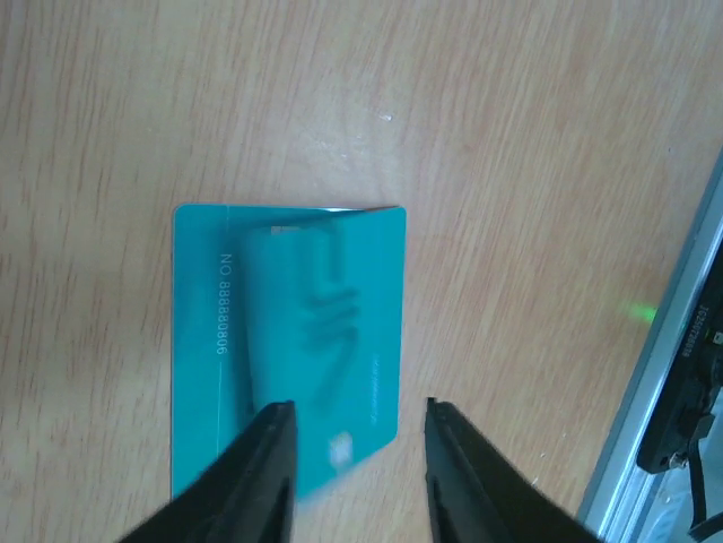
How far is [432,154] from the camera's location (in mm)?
136

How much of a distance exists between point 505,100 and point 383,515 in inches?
6.19

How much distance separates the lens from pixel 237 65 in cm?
9.9

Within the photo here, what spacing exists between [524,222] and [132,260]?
13.4 cm

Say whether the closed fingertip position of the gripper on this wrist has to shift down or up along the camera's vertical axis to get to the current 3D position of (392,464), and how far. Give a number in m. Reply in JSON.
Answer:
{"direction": "down", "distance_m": 0.039}

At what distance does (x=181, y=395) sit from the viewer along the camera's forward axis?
113mm

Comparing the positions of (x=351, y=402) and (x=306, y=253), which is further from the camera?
(x=351, y=402)

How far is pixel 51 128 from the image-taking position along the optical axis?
0.278 feet

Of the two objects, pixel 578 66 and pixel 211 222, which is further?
pixel 578 66

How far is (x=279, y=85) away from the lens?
106mm

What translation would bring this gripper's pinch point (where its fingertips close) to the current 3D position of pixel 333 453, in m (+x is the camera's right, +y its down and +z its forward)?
(-0.009, 0.027, 0.051)

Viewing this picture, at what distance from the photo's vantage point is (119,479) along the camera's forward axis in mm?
110

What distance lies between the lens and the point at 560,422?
227 mm

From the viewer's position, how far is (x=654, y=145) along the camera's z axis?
0.668 feet

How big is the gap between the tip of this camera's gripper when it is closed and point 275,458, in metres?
0.024

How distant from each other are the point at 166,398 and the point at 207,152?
2.43 inches

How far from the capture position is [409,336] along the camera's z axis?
0.151 meters

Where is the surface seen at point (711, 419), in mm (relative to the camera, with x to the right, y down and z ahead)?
(240, 103, 299)

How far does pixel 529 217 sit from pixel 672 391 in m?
0.205

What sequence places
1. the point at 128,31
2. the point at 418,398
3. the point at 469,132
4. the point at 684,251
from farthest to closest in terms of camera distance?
the point at 684,251, the point at 418,398, the point at 469,132, the point at 128,31

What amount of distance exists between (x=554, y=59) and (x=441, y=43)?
0.052 metres

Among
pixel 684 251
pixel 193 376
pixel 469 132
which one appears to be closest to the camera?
pixel 193 376

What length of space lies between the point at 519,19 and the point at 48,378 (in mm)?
163

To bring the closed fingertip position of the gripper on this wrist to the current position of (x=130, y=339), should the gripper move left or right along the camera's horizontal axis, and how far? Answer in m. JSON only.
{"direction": "left", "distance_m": 0.054}

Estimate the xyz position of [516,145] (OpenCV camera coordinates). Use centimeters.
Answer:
(5.5, -4.3, 15.5)

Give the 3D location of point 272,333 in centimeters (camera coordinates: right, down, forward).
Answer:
(-2.3, 1.8, 12.2)

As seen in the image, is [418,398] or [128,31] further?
[418,398]
